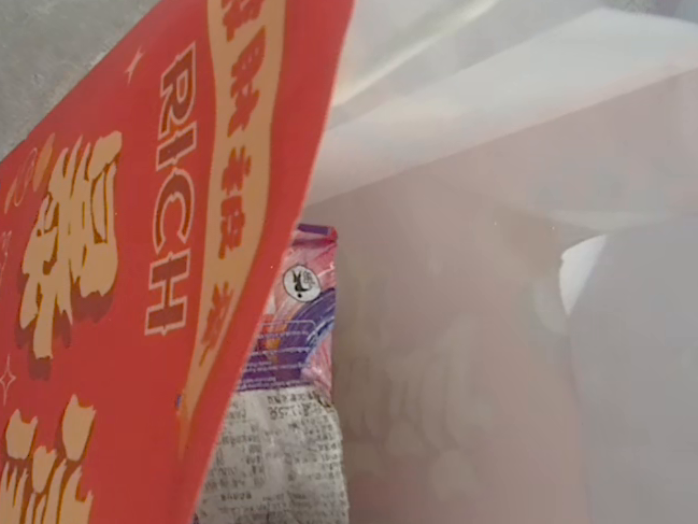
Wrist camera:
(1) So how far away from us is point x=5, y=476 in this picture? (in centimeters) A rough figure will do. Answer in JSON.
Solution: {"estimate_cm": 15}
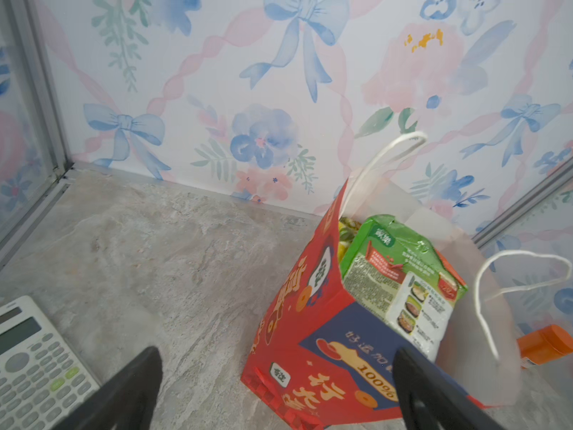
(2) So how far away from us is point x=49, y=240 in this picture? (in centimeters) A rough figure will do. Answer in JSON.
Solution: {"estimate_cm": 36}
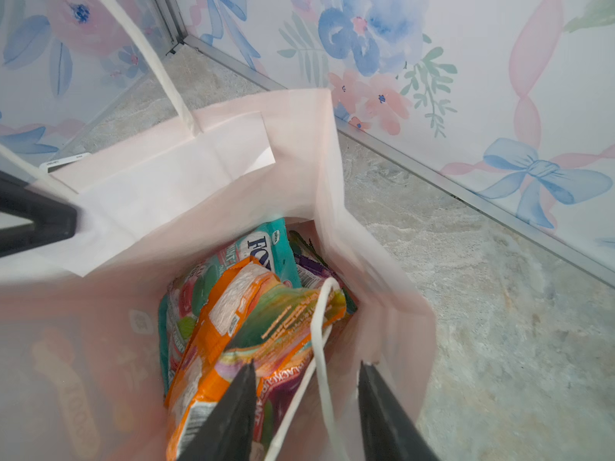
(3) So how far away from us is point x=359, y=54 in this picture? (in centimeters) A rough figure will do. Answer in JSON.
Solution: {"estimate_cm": 37}
